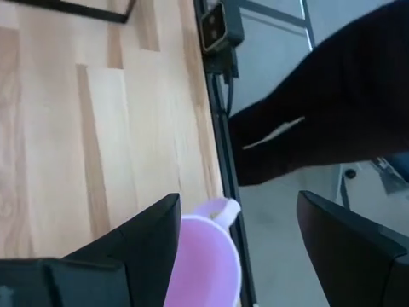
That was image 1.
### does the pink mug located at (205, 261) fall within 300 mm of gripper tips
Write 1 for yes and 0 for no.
1

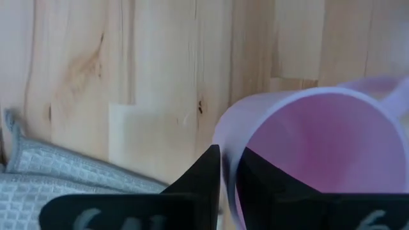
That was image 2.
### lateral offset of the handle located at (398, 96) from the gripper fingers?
right: 164 mm

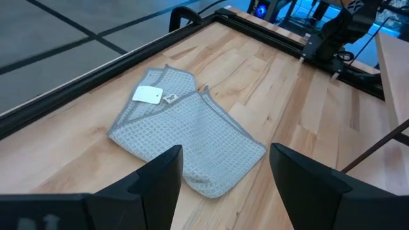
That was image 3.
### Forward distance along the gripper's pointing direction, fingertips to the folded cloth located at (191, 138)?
approximately 197 mm

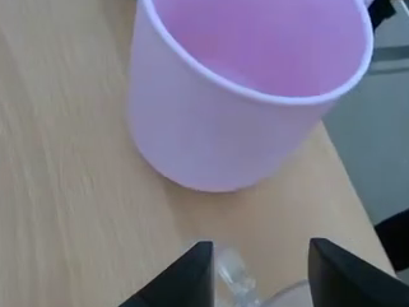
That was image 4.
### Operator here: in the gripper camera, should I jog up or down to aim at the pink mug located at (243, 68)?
up

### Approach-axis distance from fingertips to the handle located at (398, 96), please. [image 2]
approximately 85 mm

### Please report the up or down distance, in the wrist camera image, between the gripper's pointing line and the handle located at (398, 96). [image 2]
up: 10 mm

